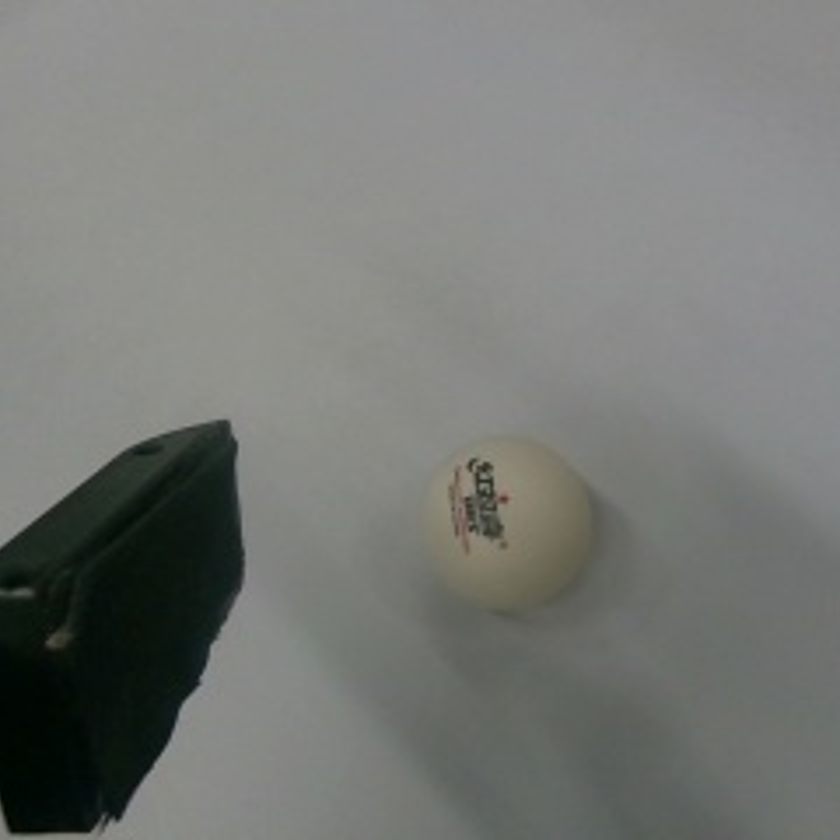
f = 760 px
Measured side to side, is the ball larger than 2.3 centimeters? yep
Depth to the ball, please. about 16.0 centimeters
